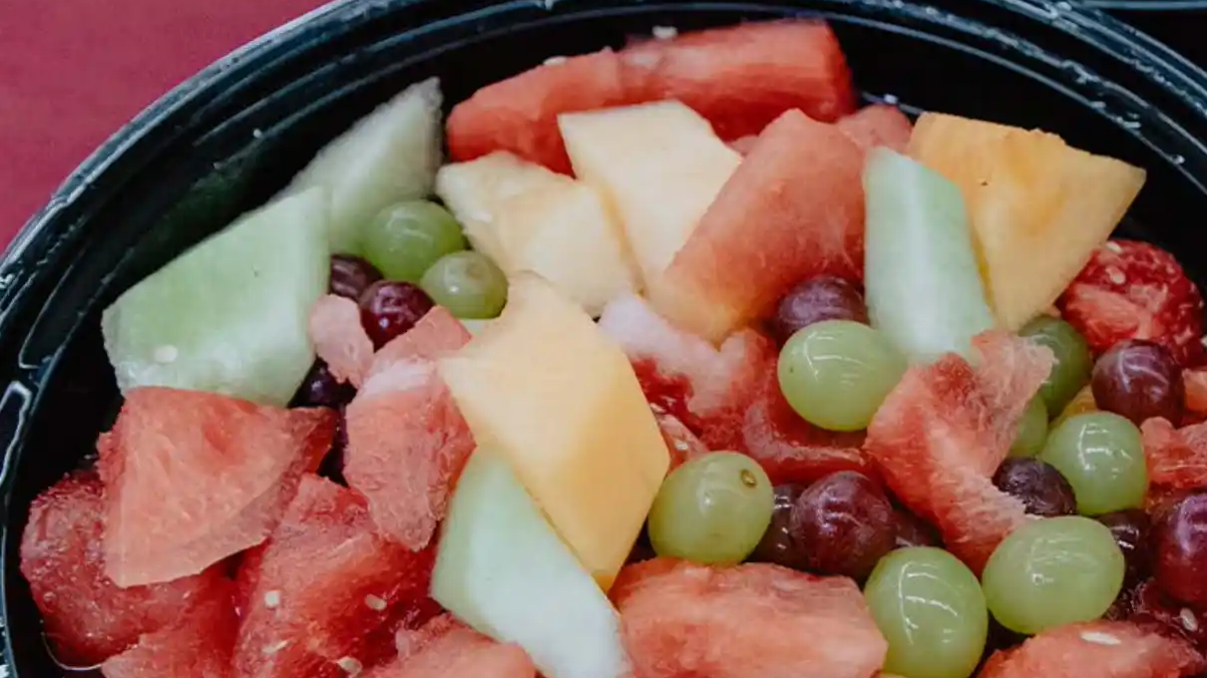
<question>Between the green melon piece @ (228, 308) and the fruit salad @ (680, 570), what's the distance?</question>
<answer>9.9 centimetres</answer>
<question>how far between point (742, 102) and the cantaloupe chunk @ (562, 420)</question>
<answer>9.7 centimetres</answer>
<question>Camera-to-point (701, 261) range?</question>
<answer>40.2 centimetres</answer>
